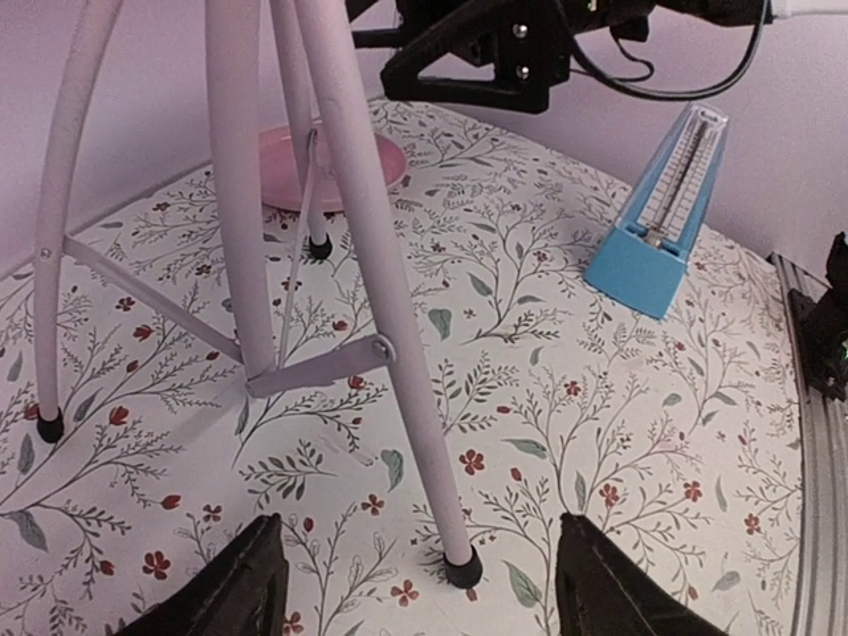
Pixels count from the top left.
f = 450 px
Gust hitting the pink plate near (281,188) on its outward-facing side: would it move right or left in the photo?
right
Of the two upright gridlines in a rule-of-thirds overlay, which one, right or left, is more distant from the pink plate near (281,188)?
right
